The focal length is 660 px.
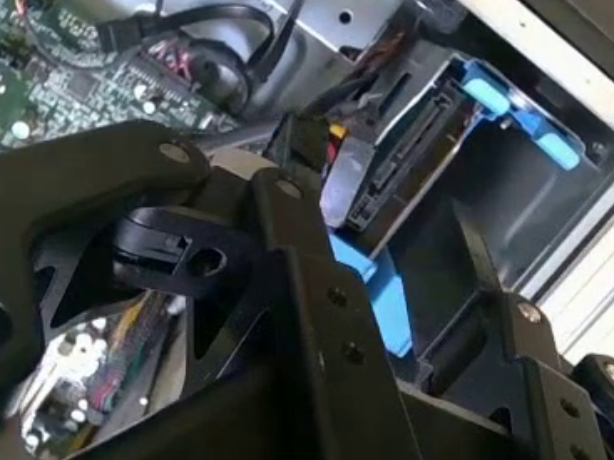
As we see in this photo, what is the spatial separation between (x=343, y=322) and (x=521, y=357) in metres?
0.034

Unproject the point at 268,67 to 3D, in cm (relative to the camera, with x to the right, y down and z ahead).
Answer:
(-1.5, -6.6, 27.0)

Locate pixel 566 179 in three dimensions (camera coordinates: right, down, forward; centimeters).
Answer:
(9.8, -1.9, 24.2)

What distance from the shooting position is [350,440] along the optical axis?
0.069 meters

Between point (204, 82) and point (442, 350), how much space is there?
25.1 cm

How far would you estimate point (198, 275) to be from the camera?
10.5 cm

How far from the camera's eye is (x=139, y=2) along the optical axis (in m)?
0.336

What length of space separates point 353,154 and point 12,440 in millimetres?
176

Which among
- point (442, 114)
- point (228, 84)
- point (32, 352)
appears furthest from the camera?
point (228, 84)

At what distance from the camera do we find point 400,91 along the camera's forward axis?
0.239m

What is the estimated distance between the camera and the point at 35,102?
1.110 ft

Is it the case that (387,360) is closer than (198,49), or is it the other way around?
(387,360)

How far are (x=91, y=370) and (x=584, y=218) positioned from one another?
22.5 cm

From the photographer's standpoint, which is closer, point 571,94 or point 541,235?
point 571,94

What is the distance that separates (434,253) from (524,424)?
5.9cm

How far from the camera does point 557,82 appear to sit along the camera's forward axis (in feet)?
0.640

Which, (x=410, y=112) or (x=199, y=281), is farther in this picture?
(x=410, y=112)

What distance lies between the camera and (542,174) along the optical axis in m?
0.261

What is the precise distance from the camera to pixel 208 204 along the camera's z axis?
0.106m

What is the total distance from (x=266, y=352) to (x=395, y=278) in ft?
0.479

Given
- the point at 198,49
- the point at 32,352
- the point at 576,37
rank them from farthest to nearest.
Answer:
the point at 198,49
the point at 576,37
the point at 32,352

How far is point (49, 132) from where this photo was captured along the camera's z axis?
344mm

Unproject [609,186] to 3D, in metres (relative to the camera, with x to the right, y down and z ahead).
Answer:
(0.101, -0.015, 0.214)
